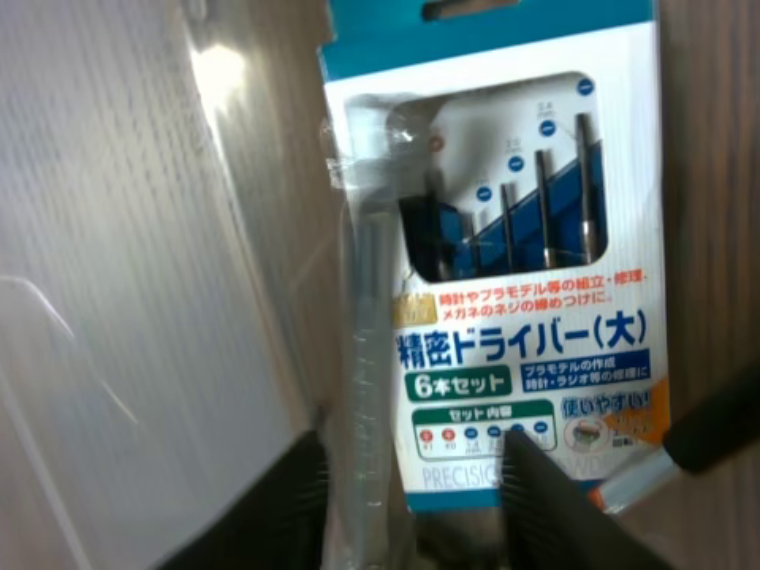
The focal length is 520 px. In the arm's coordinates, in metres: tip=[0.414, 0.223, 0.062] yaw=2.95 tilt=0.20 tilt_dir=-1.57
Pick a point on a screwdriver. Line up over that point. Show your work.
Screwdriver: pixel (591, 228)
Where the gripper would land: (418, 369)
Offset right in the image ≈ 0.043 m
Offset up in the image ≈ 0.040 m
Image right, in the arm's axes = (cos(yaw), sin(yaw)) = (cos(2.95), sin(2.95)) = (-0.982, 0.190)
Image up, in the arm's axes = (-sin(yaw), cos(yaw)) = (-0.190, -0.982)
Move = offset right · image right + offset up · image up = 0.043 · (-0.982, 0.190) + 0.040 · (-0.190, -0.982) = (-0.050, -0.031) m
Goal = tip + move = (0.414, 0.223) + (-0.050, -0.031) = (0.364, 0.192) m
Length of the move = √((-0.050)² + (-0.031)²) = 0.059 m
Lined up already (within 0.02 m)? 0.059 ≥ 0.02, so no
